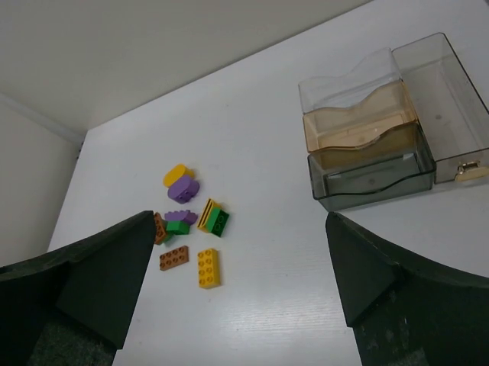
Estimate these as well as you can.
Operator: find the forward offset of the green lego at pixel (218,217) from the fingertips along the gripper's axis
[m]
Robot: around 0.220 meters
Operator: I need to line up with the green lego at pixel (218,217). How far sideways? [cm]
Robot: left by 5.6 centimeters
